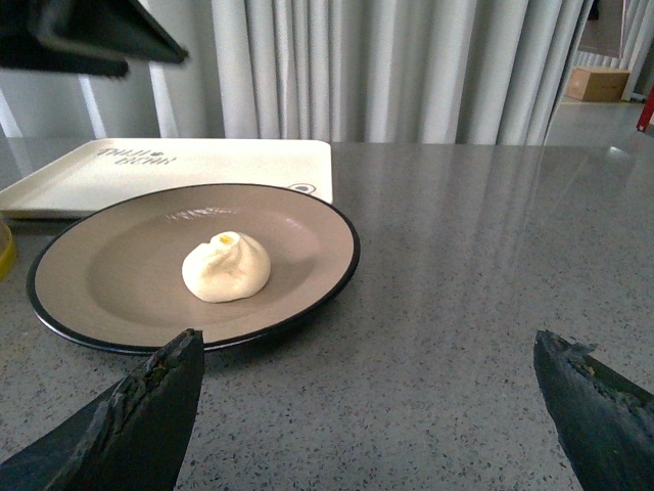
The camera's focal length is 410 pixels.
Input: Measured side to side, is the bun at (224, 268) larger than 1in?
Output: Yes
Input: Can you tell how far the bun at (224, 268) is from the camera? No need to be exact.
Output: 26cm
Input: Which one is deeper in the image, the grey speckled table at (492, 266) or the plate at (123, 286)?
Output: The grey speckled table
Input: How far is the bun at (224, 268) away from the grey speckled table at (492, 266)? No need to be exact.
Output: 24cm
